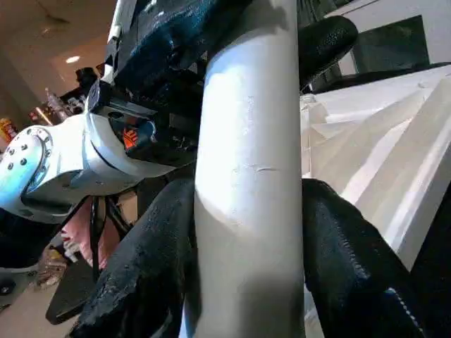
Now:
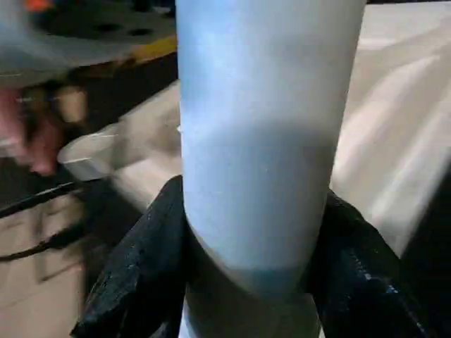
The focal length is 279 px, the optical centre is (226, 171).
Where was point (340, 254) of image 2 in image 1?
on the gripper
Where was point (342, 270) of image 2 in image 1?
on the gripper
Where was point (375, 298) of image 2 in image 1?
on the gripper
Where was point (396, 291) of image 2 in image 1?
on the gripper
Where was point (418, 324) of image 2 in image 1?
on the gripper
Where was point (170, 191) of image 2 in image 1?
on the gripper
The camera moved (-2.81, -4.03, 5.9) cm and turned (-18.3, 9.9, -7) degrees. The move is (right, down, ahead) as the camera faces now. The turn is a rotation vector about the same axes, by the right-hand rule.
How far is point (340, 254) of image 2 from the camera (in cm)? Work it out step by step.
Same point in image 1: it moves with the camera, so can't triangulate
Depth ≈ 7.2 cm
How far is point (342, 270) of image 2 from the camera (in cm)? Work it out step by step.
Same point in image 1: it moves with the camera, so can't triangulate
Depth ≈ 7.0 cm
